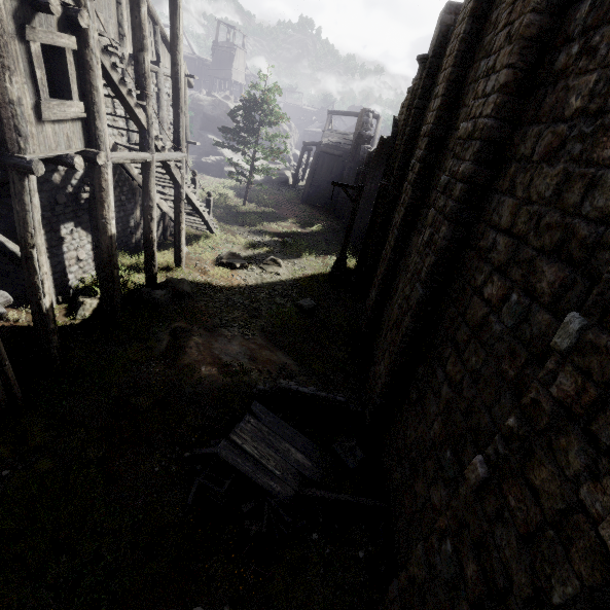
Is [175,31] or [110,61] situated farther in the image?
[175,31]

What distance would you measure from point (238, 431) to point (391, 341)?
4034 millimetres

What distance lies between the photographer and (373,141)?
95.9 feet

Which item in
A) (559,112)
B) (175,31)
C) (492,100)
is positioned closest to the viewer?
(559,112)

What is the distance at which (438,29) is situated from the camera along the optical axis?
474 inches

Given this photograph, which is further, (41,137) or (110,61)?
(110,61)

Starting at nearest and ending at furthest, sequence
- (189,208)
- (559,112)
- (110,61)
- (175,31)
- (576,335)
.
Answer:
1. (576,335)
2. (559,112)
3. (110,61)
4. (175,31)
5. (189,208)

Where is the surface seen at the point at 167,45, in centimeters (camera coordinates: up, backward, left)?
(1103, -1369, 590)

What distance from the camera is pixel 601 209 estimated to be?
316 cm

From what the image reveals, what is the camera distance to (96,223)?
28.8 feet

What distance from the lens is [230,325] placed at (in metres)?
11.9

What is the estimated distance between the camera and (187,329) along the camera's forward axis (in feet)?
35.4

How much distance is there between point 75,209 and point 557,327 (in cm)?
1282

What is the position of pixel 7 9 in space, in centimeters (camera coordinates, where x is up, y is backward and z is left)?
(516, -552, 521)

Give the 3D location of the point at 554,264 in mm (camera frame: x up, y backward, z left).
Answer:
(429, -3593, -2651)

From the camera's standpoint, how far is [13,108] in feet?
19.2

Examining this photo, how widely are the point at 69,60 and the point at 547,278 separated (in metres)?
9.78

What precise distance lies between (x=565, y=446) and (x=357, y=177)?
23530 mm

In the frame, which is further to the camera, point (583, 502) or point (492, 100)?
point (492, 100)

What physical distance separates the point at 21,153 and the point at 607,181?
905 cm

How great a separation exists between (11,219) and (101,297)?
3.18 m

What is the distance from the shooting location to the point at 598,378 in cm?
232

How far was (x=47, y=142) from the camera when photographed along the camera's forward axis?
6754mm
